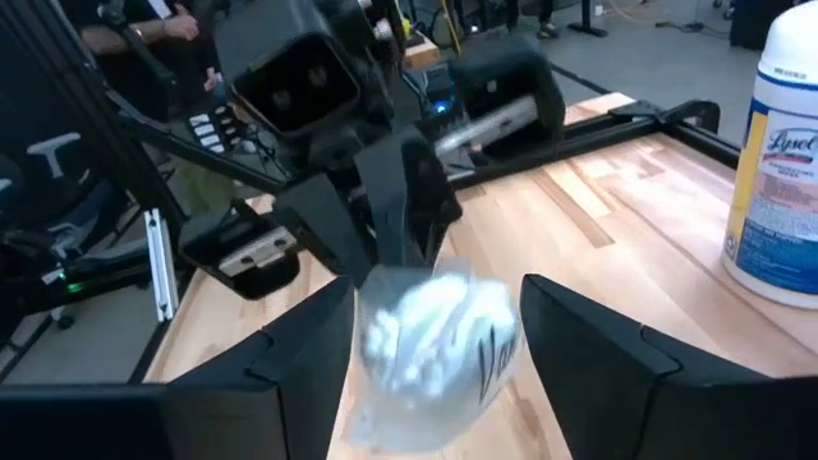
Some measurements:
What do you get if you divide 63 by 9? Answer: 63 divided by 9 is 7.
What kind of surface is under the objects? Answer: A light wooden tabletop
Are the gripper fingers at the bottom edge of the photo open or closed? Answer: The gripper is open.
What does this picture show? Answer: A black robot gripper is holding a clear plastic bag with white contents above a wooden table, with a second set of black gripper fingers in the foreground and a wipes container to the right.
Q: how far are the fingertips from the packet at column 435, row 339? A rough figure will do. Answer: 1 cm.
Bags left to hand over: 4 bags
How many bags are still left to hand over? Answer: 4 bags
